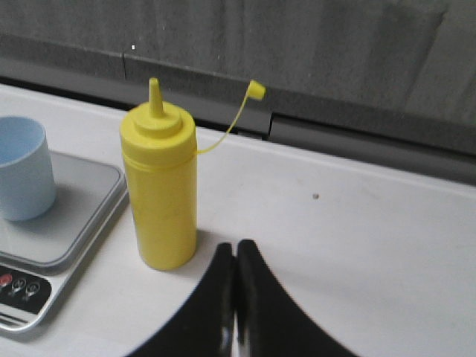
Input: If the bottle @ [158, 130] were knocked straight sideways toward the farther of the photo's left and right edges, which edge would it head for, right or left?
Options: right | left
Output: right
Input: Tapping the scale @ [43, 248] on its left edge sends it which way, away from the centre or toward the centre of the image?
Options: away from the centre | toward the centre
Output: toward the centre
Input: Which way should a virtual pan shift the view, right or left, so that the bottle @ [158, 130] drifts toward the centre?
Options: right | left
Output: left
